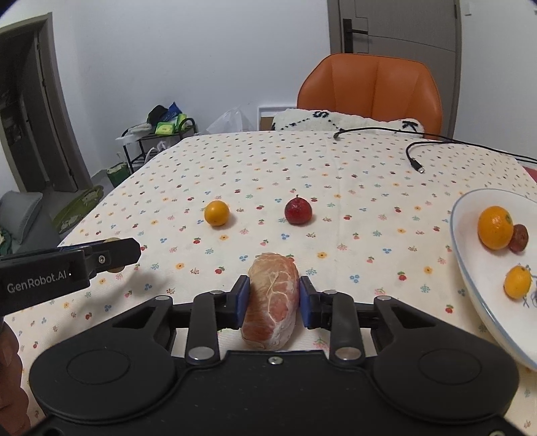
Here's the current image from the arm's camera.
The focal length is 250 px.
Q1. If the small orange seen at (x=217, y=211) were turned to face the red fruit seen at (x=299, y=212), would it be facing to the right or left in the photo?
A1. right

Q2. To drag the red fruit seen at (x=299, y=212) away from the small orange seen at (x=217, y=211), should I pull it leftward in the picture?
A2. no

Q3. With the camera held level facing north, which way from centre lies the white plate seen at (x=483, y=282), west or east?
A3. east

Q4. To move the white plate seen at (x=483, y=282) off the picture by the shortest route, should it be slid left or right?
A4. right

